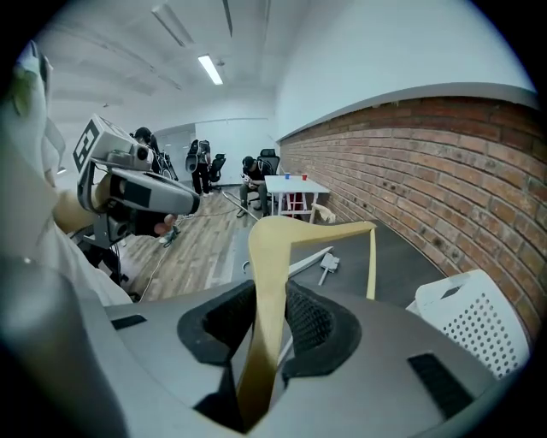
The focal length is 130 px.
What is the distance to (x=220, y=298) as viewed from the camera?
0.07 metres

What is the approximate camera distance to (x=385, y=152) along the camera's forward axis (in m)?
0.56

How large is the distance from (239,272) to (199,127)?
14.775ft

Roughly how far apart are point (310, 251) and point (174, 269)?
1.48 m

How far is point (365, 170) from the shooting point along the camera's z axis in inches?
29.01

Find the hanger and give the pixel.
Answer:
(312, 230)

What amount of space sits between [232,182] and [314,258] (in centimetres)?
400.1

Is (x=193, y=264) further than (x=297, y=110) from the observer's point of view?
No

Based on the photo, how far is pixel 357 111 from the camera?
26.64 inches

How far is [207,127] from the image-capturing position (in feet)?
10.45

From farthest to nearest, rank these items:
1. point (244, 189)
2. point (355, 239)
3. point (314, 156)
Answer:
point (244, 189)
point (314, 156)
point (355, 239)

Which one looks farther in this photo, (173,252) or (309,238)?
(173,252)

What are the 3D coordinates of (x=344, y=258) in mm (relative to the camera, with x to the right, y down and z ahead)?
(254, 148, 405)

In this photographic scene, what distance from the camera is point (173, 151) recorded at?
3.52 metres

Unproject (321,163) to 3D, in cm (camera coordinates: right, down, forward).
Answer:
(56.6, -59.4, 133.6)

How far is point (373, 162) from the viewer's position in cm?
65.8

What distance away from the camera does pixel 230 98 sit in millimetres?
2879

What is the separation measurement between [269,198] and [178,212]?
2.32 m
